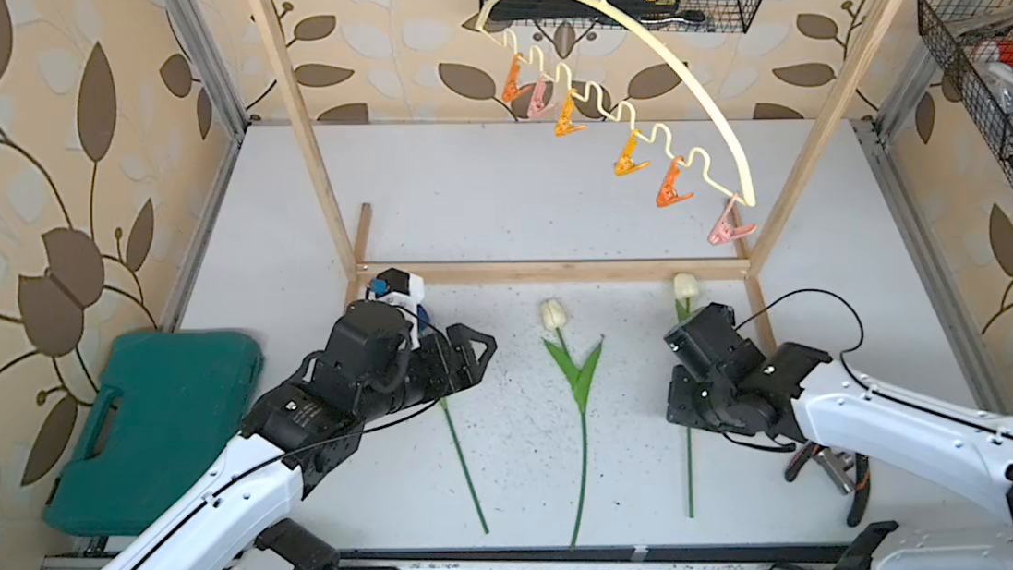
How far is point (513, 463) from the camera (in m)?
0.86
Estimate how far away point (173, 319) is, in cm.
104.5
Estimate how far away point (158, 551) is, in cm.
46.8
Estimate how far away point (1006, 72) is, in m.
0.78
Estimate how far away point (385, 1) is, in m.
1.07
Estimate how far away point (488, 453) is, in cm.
86.5
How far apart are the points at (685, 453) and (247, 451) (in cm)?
53.9
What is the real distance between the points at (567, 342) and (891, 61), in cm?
74.0
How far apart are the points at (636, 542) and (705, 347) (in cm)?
28.5
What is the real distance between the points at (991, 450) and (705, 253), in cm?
60.3
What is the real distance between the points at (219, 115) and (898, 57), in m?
1.18
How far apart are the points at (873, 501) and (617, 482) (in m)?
0.30
